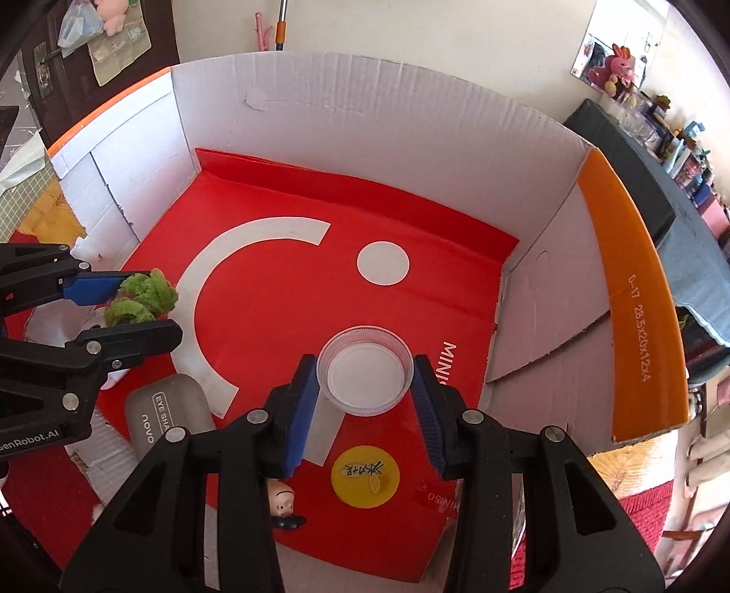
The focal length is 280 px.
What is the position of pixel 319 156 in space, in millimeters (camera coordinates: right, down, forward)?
(-28, -88, 167)

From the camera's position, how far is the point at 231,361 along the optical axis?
5.33 inches

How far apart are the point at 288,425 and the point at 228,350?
0.268 ft

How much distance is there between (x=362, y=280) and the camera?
0.167m

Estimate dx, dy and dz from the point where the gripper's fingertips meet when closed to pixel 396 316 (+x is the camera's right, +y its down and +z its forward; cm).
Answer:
(1.8, -2.2, 2.8)

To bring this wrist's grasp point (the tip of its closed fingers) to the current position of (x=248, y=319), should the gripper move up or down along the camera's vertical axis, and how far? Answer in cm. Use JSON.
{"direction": "up", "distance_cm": 2.1}

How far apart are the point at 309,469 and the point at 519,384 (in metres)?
0.107

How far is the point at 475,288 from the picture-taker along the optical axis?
0.167m

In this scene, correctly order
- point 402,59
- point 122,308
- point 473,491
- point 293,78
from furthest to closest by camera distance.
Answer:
point 402,59 > point 293,78 > point 122,308 > point 473,491

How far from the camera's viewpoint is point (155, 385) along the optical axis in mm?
104

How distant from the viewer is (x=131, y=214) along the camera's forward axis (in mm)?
153

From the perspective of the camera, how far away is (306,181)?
7.20 inches

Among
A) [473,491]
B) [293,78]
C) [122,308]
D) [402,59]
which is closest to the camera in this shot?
[473,491]

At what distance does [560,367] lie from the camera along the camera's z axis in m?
0.088

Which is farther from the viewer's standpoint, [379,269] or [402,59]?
[402,59]

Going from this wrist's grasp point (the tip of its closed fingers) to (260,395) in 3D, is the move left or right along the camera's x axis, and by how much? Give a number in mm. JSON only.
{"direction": "left", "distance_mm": 52}

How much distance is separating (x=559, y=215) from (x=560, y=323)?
0.215 ft

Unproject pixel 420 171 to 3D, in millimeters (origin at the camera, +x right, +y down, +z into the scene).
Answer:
(34, -69, 152)

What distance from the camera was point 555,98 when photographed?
66.7cm

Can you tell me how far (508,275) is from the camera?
171 mm

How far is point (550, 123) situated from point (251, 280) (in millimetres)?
186

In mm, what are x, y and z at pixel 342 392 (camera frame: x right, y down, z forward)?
(-8, 43, 114)

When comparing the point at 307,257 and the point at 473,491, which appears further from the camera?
the point at 307,257

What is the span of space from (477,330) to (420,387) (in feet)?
0.241

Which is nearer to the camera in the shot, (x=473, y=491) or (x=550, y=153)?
(x=473, y=491)

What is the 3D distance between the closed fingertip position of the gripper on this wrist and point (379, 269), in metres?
0.066
